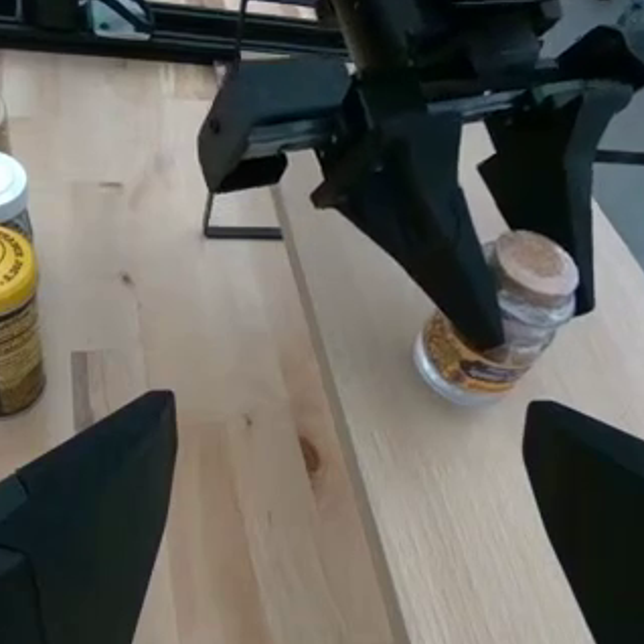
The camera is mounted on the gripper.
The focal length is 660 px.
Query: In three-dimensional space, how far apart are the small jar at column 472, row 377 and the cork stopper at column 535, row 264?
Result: 4.7 centimeters
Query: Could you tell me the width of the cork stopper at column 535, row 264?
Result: 2.9 centimeters
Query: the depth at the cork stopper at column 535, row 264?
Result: 21.7 centimeters
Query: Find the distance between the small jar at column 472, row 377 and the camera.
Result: 23.8 centimeters
